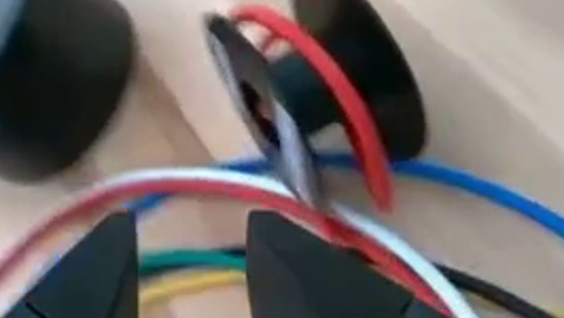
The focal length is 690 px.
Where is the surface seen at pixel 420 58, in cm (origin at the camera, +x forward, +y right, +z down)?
(24.8, 4.5, -3.4)

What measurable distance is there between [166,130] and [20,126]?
0.199 feet

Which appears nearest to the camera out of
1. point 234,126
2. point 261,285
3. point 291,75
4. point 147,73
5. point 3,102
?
point 261,285

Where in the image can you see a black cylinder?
(5, 47)

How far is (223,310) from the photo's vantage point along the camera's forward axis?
0.806ft

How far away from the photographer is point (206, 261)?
247 millimetres

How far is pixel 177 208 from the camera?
0.267m

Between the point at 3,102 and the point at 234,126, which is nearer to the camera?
the point at 3,102

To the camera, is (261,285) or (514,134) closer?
(261,285)

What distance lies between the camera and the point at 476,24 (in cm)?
24.3

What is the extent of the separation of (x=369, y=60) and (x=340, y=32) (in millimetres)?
13

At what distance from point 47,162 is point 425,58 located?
0.508 ft

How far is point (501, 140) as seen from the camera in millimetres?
228

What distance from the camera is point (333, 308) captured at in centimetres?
7.8

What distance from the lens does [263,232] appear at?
10.0 centimetres

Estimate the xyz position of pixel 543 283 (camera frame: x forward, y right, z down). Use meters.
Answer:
(0.209, 0.069, 0.033)

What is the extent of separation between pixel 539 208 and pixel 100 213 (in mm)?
160

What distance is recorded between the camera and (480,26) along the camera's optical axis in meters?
0.242

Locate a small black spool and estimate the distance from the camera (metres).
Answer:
[348,68], 0.218 metres
